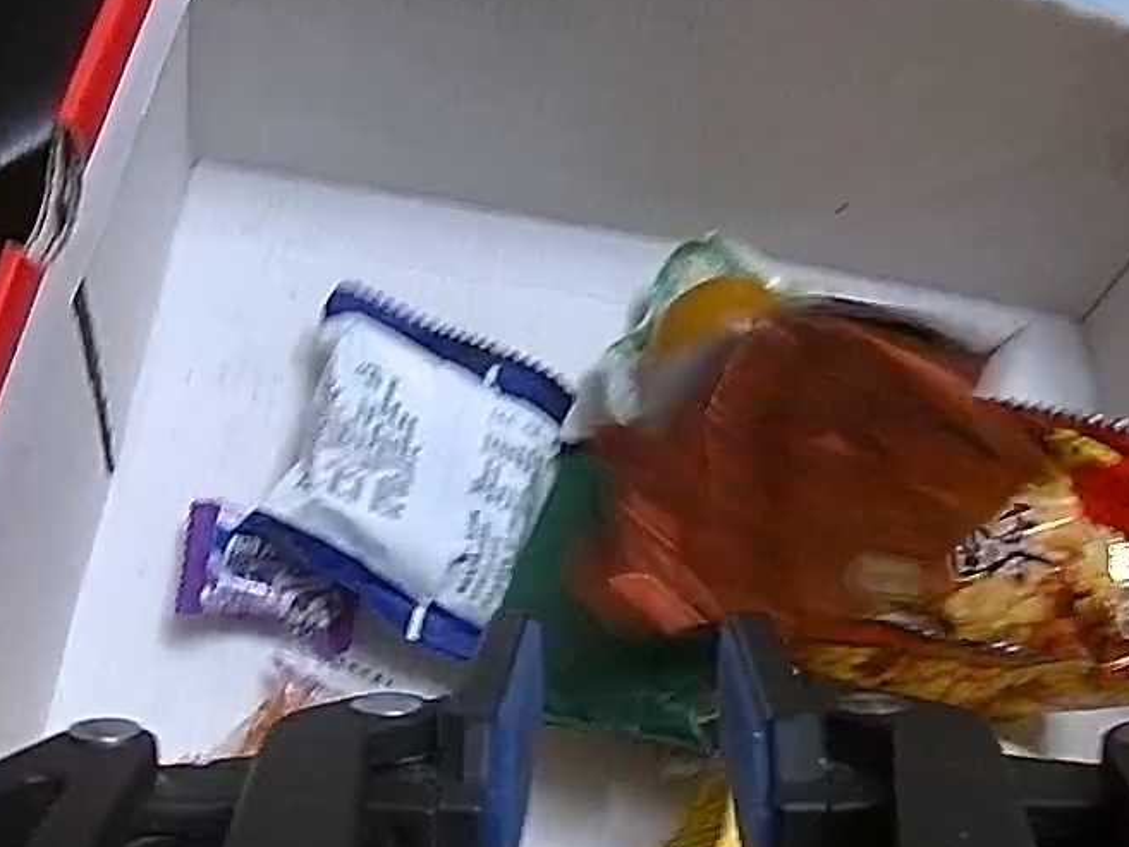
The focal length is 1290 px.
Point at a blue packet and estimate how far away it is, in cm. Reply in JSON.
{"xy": [408, 497], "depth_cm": 26.8}
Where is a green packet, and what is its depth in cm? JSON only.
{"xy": [609, 682], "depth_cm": 25.1}
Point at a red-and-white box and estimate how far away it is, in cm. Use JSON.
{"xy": [447, 86], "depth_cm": 31.8}
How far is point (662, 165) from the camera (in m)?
0.338
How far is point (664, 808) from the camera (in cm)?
26.8
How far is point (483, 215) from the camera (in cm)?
35.1
